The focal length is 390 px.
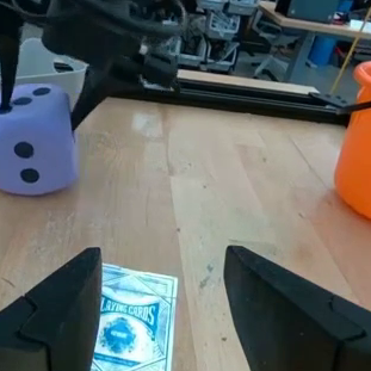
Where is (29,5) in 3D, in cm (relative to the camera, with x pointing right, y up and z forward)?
(-11.2, 12.9, 26.4)

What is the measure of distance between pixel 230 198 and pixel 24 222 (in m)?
0.21

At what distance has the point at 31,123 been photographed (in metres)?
0.31

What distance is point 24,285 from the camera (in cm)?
26.2

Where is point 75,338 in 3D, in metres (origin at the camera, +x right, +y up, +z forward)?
(-0.021, -0.029, 0.071)

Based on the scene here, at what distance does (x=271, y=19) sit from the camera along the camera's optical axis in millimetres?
2101

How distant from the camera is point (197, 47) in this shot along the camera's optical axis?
7.037 feet

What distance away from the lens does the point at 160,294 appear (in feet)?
0.86

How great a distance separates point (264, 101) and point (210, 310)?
44.3cm

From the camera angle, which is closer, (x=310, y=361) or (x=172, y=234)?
(x=310, y=361)

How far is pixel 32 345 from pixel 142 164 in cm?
38.9

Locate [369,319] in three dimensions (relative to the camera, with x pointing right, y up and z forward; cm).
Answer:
(3.0, -2.2, 6.9)

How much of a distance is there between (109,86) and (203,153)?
20.0cm

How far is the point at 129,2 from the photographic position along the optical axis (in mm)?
271

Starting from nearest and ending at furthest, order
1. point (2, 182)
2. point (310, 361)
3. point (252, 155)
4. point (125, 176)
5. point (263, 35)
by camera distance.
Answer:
point (310, 361) < point (2, 182) < point (125, 176) < point (252, 155) < point (263, 35)

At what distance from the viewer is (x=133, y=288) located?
0.26 meters

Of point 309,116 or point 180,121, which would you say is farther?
point 309,116

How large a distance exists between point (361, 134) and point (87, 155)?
0.927ft

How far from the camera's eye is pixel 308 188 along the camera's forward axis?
0.47 meters

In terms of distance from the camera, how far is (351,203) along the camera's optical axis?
438 millimetres

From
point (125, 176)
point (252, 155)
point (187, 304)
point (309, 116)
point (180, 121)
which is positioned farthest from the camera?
point (309, 116)

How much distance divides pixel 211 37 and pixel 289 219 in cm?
187.6
